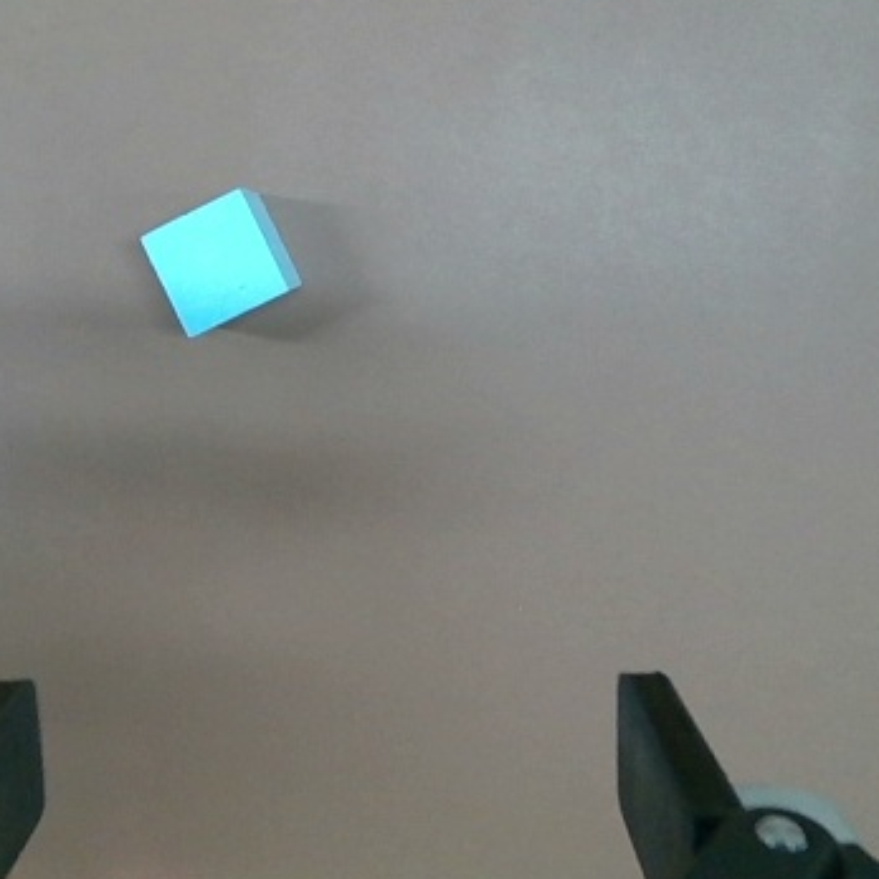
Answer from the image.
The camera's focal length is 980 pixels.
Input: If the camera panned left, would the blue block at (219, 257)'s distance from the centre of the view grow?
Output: No
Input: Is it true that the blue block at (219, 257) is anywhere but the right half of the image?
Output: Yes
